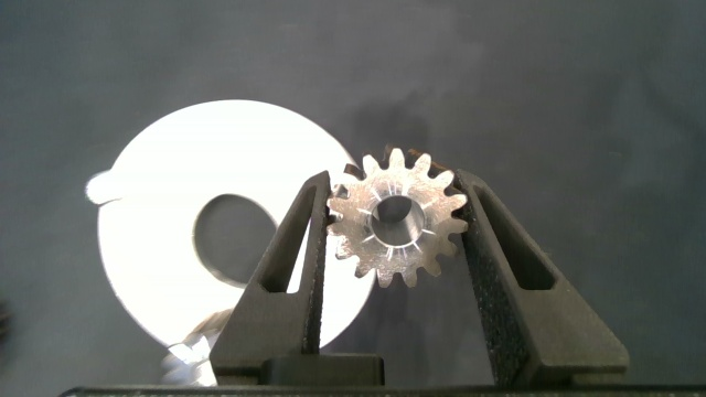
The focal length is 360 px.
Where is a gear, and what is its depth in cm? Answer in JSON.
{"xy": [398, 232], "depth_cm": 11.1}
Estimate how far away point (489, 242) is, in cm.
8.8
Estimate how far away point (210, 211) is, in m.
0.184
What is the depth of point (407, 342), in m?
0.191
